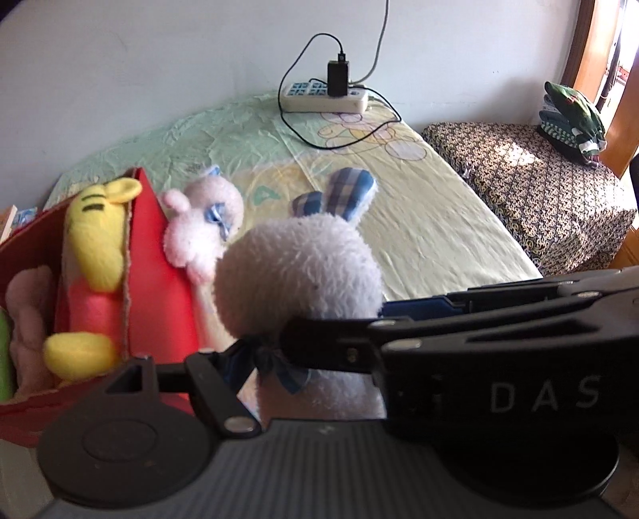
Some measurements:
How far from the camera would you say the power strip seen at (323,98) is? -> 48.6 centimetres
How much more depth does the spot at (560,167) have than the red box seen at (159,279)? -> 45.8 centimetres
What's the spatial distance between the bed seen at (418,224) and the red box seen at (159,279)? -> 27.9 centimetres
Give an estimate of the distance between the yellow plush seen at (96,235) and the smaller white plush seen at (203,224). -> 12.8 centimetres
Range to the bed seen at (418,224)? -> 33.8 centimetres
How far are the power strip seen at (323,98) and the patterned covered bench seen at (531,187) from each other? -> 52.6 centimetres
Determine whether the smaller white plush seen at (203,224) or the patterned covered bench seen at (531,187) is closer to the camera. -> The smaller white plush
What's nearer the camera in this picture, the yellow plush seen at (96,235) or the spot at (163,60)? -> The yellow plush seen at (96,235)
